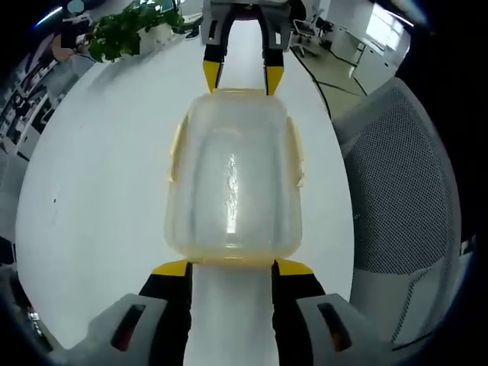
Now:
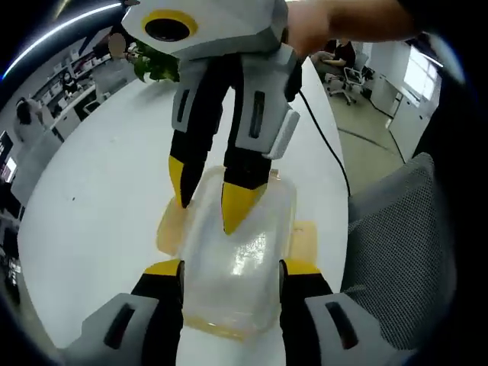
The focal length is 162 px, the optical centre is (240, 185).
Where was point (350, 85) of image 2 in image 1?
[307, 38]
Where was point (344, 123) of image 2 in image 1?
hidden
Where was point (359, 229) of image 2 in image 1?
[349, 148]
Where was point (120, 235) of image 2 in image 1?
[111, 211]
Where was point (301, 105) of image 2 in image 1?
hidden
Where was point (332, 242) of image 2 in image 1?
[330, 159]
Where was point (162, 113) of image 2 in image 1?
[126, 85]
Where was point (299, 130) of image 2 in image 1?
hidden
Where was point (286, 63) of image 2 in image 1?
moved
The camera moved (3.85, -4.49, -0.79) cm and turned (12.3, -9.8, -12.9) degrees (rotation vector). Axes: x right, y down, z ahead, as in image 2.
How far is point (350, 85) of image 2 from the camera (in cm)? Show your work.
Same point in image 1: (307, 38)
Lens distortion: too large to triangulate
Depth by eye: about 209.0 cm
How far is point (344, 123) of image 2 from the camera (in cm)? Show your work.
Same point in image 1: hidden, so can't triangulate
Depth by eye: about 168.2 cm
